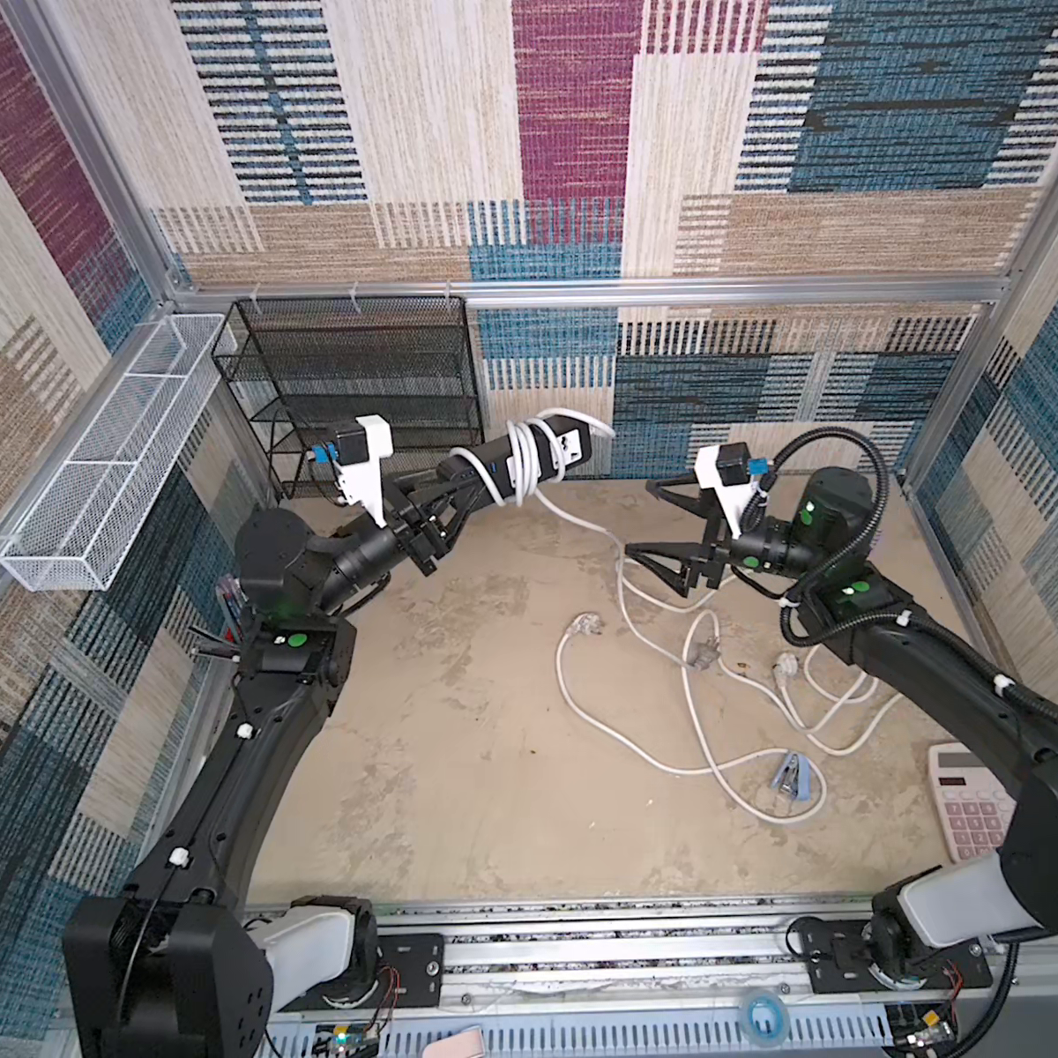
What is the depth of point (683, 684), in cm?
92.3
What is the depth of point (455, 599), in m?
1.074
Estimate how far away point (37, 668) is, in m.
0.718
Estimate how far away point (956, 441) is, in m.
1.135
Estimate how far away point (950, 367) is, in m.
1.087
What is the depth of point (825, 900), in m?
0.821
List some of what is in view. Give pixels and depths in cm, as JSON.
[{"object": "blue binder clip", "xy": [794, 777], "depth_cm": 86.5}]
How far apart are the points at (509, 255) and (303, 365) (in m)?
0.384
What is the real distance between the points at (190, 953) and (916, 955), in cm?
64.3
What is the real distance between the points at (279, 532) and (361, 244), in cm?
56.0
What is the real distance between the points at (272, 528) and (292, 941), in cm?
33.6
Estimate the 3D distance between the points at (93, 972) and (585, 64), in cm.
91.5
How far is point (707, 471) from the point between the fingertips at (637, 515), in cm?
11.3
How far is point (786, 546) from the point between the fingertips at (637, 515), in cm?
15.6
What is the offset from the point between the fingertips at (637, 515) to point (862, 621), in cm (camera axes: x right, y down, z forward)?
18.7, 10.0, -12.3
